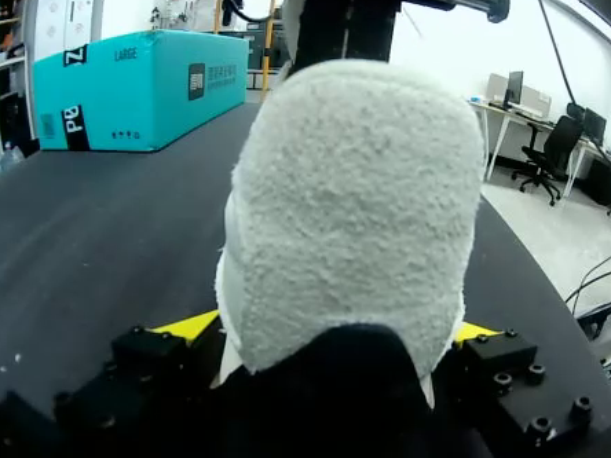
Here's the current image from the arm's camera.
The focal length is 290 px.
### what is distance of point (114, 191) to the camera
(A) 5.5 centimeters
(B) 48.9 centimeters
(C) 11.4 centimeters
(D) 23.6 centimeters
(D) 23.6 centimeters

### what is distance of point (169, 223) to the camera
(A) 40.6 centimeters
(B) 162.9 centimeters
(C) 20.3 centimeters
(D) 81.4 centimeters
(C) 20.3 centimeters

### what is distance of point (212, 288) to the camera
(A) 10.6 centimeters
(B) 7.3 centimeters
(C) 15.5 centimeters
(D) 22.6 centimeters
(C) 15.5 centimeters

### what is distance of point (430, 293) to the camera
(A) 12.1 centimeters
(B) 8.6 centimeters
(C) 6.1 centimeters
(C) 6.1 centimeters

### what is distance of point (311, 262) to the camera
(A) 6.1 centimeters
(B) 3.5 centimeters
(A) 6.1 centimeters

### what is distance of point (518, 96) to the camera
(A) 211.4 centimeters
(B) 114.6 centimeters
(A) 211.4 centimeters

